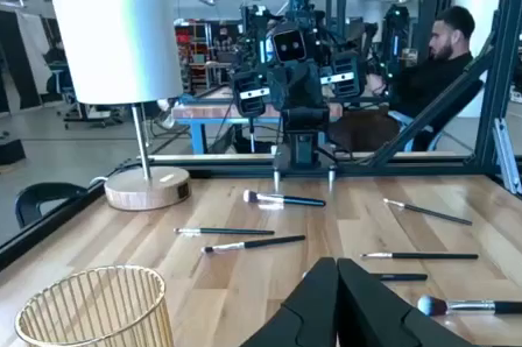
For alignment with the dark-handled brush at (517, 309), the direction of travel is right.
The estimated depth of the dark-handled brush at (517, 309) from the camera is 14.3 in.
For the jaws to point directly at the dark-handled brush at (517, 309), the camera frame direction is down.
